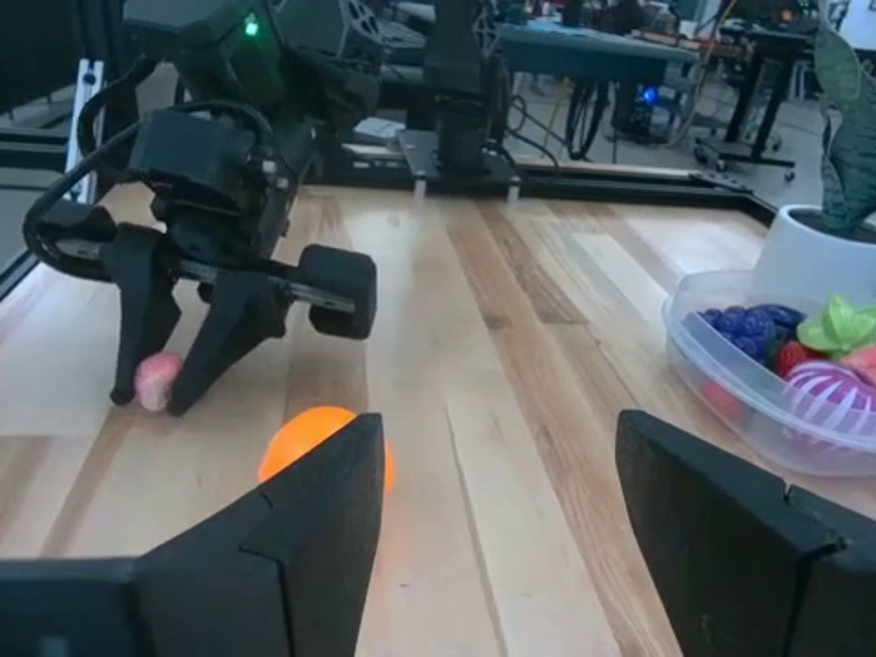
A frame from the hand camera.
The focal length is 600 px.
[request] does the gripper need to shift right to line up with the pink fruit at (875, 362)
Reply YES or NO.
[reply] YES
[request] Tool tip moves 500 millimetres along its heading. Still short of the pink fruit at (875, 362) afterwards? Reply YES or NO.
[reply] NO
